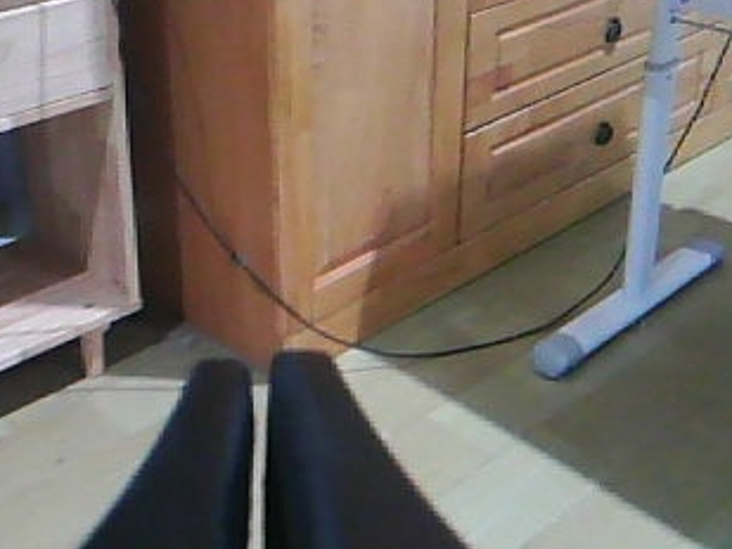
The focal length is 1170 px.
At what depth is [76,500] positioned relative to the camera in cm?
152.0

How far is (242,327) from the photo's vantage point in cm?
177.5

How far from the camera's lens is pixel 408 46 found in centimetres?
167.0

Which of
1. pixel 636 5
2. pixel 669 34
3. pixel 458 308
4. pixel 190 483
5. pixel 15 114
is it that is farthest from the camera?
pixel 636 5

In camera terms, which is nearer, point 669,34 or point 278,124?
point 278,124

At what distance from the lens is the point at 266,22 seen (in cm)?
146.9

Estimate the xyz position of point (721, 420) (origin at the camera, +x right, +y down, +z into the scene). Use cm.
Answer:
(48.3, 19.5, 170.3)

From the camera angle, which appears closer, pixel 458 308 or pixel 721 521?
pixel 721 521

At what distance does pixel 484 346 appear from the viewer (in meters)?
1.850

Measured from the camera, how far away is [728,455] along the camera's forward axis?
5.381 ft

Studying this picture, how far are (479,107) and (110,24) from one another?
635 mm

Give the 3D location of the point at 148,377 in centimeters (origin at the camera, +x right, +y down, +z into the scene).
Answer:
(-32.5, 15.5, 175.3)

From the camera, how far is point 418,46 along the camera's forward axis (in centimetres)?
168.4

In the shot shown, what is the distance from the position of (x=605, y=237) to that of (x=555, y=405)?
1.739 feet

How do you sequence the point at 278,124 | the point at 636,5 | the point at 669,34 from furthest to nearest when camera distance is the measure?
the point at 636,5 > the point at 669,34 > the point at 278,124

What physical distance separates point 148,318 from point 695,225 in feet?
3.321

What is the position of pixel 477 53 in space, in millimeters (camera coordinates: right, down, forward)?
(171, -339, 1798)

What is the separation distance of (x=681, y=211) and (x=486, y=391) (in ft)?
2.374

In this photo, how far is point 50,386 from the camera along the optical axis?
68.15 inches

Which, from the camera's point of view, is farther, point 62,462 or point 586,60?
point 586,60

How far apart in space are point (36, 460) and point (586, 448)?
2.417 feet

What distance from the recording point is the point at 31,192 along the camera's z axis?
1837mm

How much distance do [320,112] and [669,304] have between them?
2.350 ft
